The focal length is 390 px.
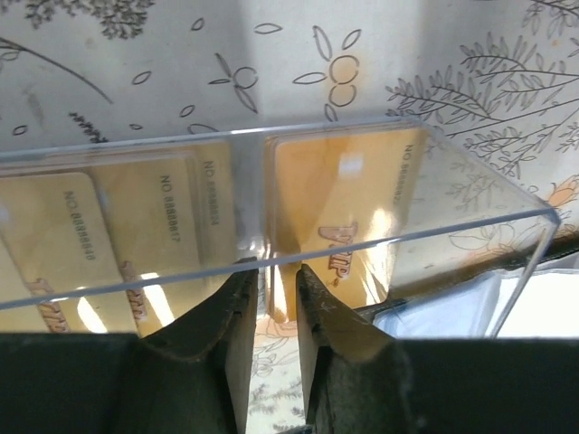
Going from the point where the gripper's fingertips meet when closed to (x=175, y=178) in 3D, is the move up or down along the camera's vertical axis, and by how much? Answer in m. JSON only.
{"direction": "up", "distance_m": 0.032}

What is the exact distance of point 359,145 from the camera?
130mm

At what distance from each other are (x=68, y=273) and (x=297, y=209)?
0.076m

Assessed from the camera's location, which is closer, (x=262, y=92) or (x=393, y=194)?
(x=262, y=92)

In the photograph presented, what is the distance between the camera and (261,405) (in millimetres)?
229

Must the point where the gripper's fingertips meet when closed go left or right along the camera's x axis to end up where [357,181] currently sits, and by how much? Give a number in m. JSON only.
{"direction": "right", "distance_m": 0.029}

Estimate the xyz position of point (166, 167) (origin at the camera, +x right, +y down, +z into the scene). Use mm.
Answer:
(-36, -14, 112)

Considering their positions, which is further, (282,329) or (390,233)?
(282,329)

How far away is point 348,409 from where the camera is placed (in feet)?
0.173

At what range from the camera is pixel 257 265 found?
0.139 m

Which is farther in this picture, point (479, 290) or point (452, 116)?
point (479, 290)

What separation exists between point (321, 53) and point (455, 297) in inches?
5.66

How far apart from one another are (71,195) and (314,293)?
73 millimetres

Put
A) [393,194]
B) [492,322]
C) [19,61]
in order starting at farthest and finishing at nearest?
[492,322] → [393,194] → [19,61]

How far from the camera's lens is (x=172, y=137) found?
0.119 metres

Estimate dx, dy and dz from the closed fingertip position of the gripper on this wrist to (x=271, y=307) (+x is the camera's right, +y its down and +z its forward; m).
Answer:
(-0.002, 0.019, 0.019)

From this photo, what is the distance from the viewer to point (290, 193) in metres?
0.133

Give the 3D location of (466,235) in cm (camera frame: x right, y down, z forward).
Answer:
(8.5, 0.9, 18.8)

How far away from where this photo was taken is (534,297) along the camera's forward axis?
8.59 inches

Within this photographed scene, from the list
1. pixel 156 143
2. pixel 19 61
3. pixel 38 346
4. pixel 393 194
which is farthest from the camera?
pixel 393 194

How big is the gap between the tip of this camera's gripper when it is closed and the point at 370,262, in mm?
43

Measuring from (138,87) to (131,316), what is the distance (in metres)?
0.079

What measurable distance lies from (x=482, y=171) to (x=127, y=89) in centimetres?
13.8

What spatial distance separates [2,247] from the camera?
0.109 meters

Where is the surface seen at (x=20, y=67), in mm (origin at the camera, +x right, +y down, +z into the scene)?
(-69, -39, 98)

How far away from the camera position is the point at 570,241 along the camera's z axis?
0.698ft

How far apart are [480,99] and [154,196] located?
4.73 inches
